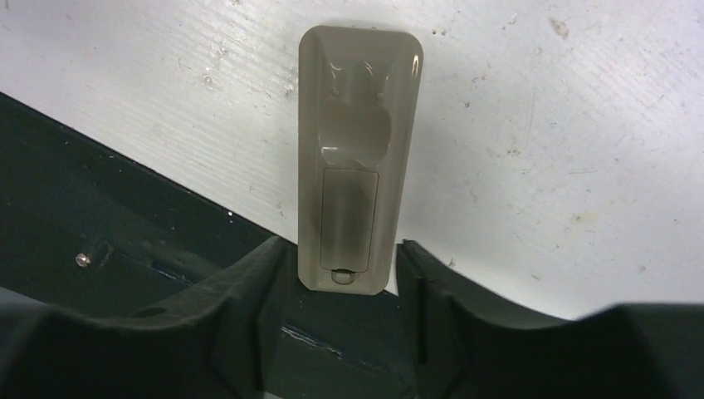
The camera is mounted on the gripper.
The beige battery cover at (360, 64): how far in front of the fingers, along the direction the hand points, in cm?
4.6 centimetres from the fingertips.

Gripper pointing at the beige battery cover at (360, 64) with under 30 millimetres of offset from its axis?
no

